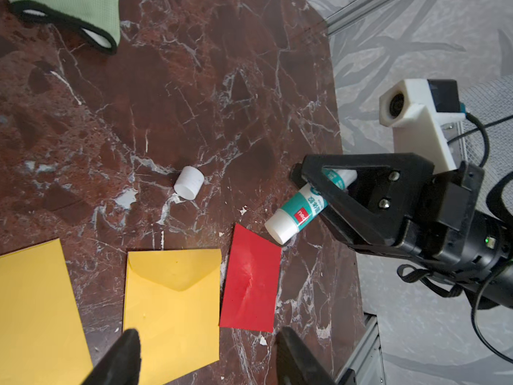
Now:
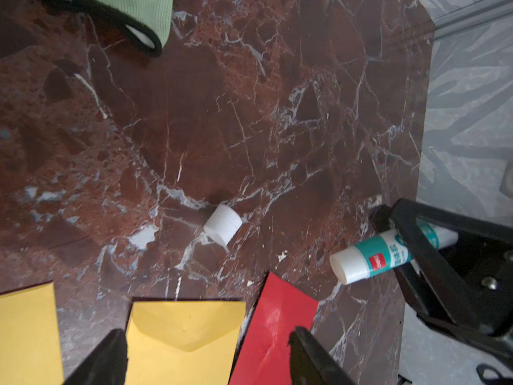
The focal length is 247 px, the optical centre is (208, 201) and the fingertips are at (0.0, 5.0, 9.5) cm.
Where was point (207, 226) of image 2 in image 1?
[176, 186]
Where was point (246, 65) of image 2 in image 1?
[184, 59]
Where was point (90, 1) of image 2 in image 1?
[57, 13]
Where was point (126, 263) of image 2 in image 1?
[116, 221]
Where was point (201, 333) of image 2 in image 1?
[189, 276]
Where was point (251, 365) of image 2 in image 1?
[235, 303]
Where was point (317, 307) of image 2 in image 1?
[281, 252]
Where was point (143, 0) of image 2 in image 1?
[96, 12]
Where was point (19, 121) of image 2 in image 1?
[13, 109]
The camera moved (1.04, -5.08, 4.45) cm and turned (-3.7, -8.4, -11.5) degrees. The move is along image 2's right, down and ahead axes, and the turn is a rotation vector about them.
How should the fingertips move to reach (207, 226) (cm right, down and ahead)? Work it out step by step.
In image 1: (176, 186)
Lens distortion: small
Without the rotation = (176, 186) rotated by (3.7, 8.4, 11.5) degrees = (217, 168)
Disparity in y = 168 − 226 = -58 px
Pixels from centre = 168 − 201 = -33 px
Depth = (focal length × move down − pixels from centre × move ahead) / disparity = (247 × (-5.08) − (-33) × 4.45) / (-58) = (-1254.76 − (-146.85)) / (-58) = -1107.91 / (-58) = 19.1 cm
Right of the camera = (x − centre x) × depth / focal length = (207 − 208) × 19.1 / 247 = -0.1 cm
Down from the camera = (y − centre y) × depth / focal length = (226 − 201) × 19.1 / 247 = 1.9 cm
From the fingertips = (right, down, depth) − fingertips = (-0.1, 1.9, 19.1) − (0.0, 5.0, 9.5) = (-0.1, -3.1, 9.6) cm
Between the fingers? no
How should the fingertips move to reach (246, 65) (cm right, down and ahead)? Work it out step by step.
In image 1: (184, 59)
Lens distortion: small, but non-square pixels can throw off triangulation
Estimated depth ≈ 21.8 cm
Right of the camera ≈ 3.3 cm
Down from the camera ≈ -11.2 cm
From the fingertips = (right, down, depth) − fingertips = (3.3, -11.2, 21.8) − (0.0, 5.0, 9.5) = (3.3, -16.2, 12.3) cm
Between the fingers? no
